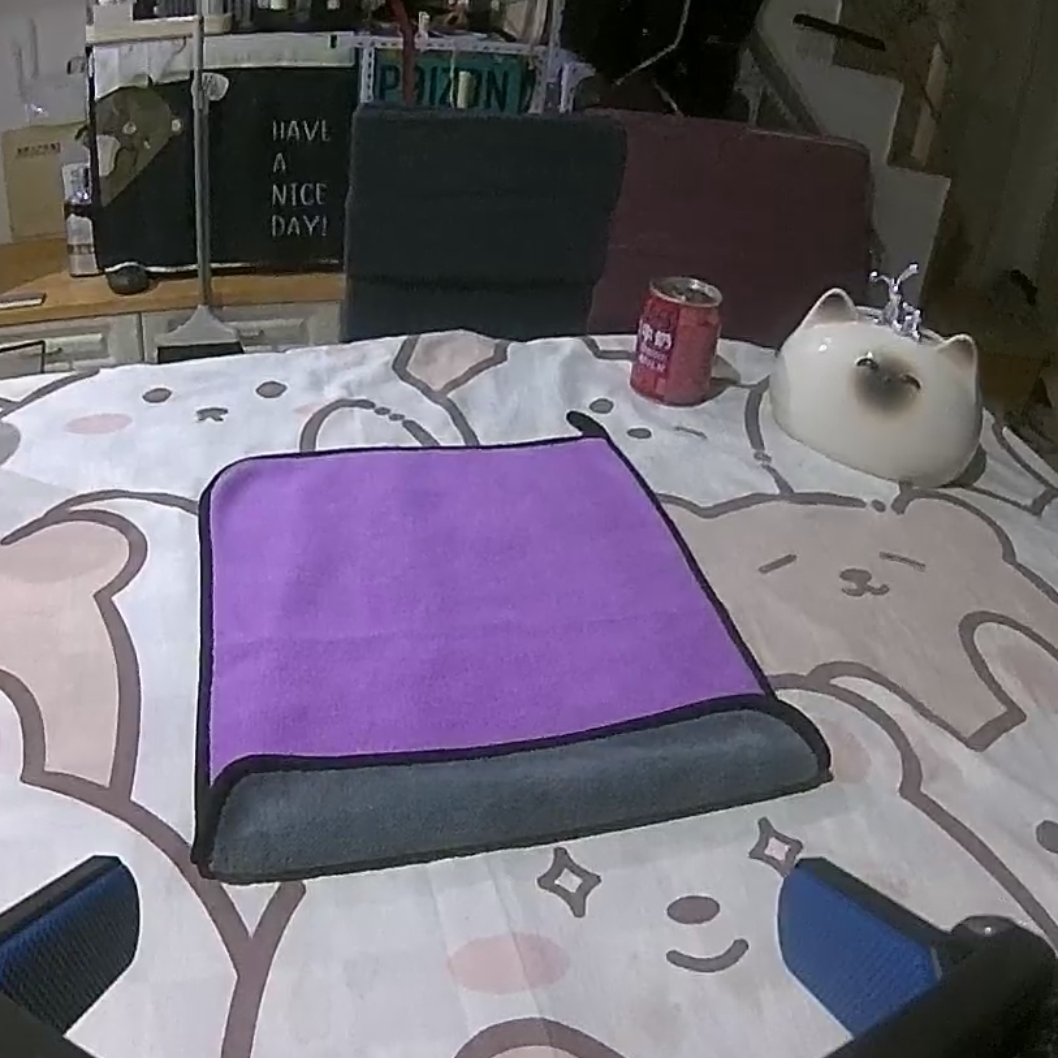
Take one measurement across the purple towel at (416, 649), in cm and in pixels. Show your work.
Physical size ~ 29.0 cm
Endpoints: (202, 676), (723, 612)
Size in the image = sqrt((723 - 202)**2 + (676 - 612)**2) = 525 px
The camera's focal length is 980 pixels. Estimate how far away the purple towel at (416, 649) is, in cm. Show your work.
Distance from the camera = focal length * physical size / size in the image = 980 * 29.0 / 525 = 54.1 cm
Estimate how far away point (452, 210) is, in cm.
125.2
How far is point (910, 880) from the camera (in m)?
0.41
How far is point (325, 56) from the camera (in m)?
1.83
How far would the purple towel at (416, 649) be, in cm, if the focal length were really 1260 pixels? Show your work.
Distance from the camera = focal length * physical size / size in the image = 1260 * 29.0 / 525 = 69.6 cm
